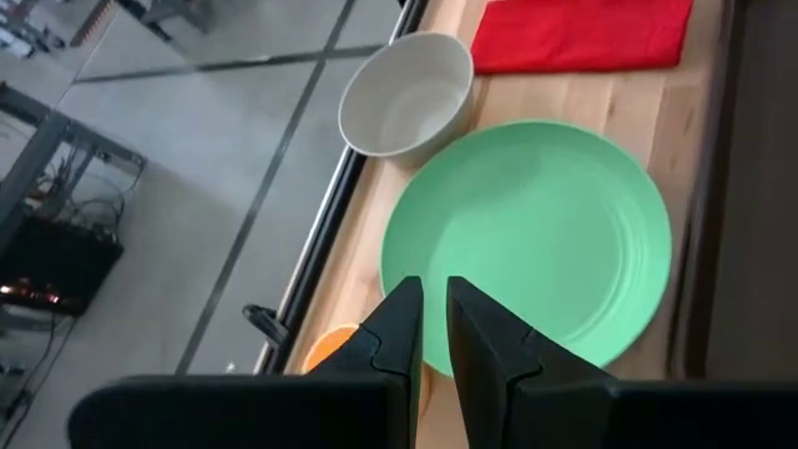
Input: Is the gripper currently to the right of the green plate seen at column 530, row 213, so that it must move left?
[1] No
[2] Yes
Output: 1
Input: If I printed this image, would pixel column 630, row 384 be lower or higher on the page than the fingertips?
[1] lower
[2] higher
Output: 1
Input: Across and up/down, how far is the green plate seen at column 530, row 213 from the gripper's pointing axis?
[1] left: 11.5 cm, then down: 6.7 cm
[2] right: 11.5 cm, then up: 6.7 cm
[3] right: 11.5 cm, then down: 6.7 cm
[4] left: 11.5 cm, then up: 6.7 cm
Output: 3
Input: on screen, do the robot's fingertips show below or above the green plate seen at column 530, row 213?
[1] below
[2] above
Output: 1
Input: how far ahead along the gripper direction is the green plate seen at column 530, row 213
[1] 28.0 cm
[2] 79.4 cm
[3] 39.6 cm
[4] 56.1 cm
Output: 1
